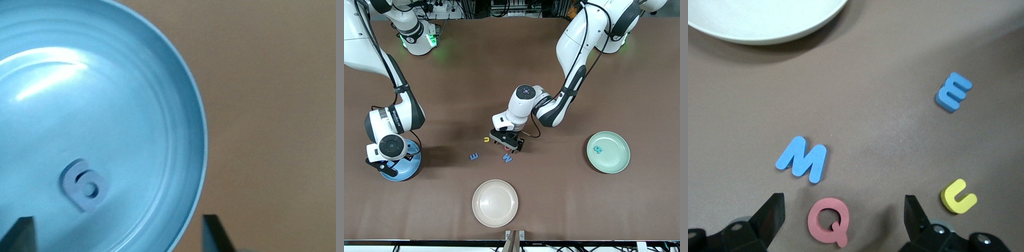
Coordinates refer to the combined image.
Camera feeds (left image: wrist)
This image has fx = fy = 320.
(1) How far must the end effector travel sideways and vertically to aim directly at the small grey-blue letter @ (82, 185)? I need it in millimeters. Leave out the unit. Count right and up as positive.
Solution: (-26, +5)
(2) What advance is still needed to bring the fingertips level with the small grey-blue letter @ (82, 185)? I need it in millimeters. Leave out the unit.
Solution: 39
